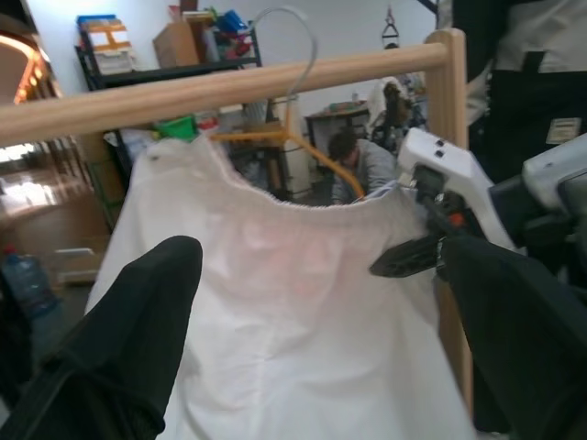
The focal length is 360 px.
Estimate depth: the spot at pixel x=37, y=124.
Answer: It's 0.267 m away.
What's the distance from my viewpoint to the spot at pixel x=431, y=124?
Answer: The camera is 0.453 m from the spot at pixel x=431, y=124.
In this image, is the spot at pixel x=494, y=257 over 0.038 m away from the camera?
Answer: Yes
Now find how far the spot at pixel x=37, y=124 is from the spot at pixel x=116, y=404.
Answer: About 0.283 m apart.
